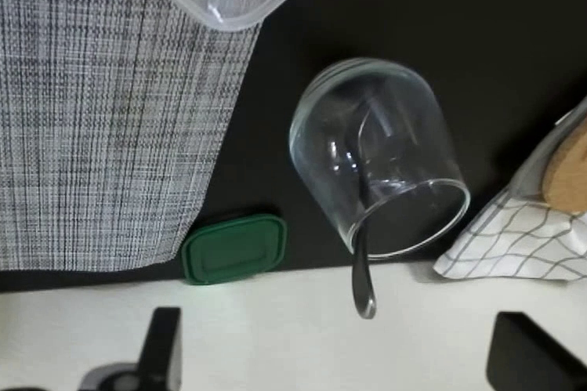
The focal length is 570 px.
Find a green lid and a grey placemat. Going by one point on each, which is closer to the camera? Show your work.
Green lid: at (233, 249), depth ≈ 47.7 cm
Grey placemat: at (90, 81), depth ≈ 30.9 cm
Compare the depths: 30.9 < 47.7
Closer: grey placemat
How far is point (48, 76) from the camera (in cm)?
30.0
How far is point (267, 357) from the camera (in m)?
0.500
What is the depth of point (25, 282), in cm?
45.2
